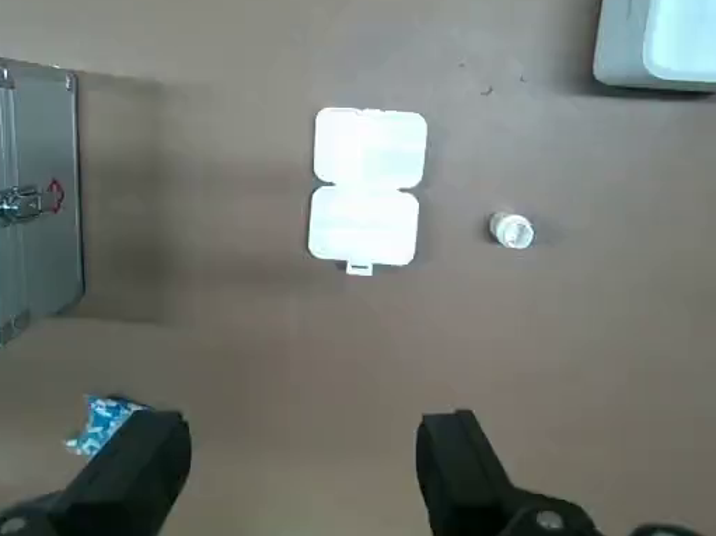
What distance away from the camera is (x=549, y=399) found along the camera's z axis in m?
0.62

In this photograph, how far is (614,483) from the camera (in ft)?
2.12

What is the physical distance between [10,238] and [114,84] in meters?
0.19

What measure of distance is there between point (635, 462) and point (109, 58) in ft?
2.40

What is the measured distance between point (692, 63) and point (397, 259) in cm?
33.8

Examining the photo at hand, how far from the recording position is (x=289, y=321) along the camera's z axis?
607 millimetres

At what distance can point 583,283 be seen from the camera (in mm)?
587

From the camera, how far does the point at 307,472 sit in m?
0.66

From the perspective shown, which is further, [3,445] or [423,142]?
[3,445]

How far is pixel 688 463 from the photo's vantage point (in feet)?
2.09

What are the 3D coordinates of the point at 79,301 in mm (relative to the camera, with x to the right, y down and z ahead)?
(-318, 38, 605)

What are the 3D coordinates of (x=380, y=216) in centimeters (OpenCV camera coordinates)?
(2.3, -5.4, 56.0)

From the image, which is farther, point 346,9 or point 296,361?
point 296,361

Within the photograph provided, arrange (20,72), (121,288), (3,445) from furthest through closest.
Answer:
(3,445) → (121,288) → (20,72)

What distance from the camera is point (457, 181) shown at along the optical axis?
563 mm

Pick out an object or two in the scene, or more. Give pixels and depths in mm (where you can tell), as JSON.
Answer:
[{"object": "small clear medicine bottle", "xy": [513, 231]}, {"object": "white medicine box", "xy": [365, 202], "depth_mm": 557}]

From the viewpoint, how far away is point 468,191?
22.25 inches

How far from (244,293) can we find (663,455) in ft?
1.69
